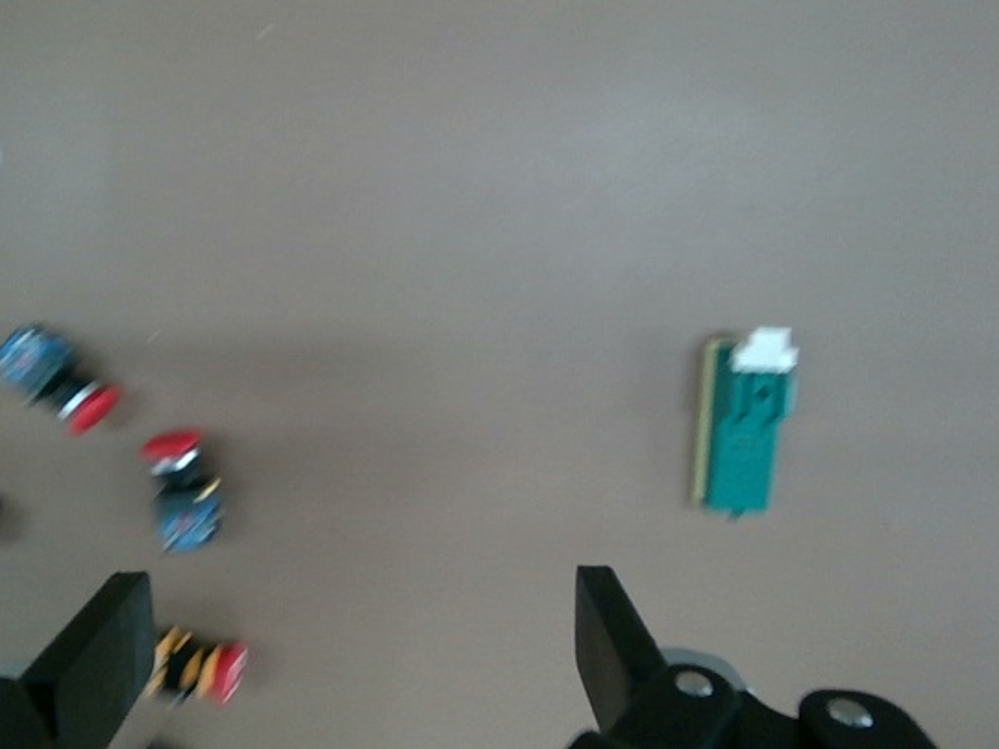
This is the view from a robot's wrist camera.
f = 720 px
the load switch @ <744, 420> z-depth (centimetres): 49
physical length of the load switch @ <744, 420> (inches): 5
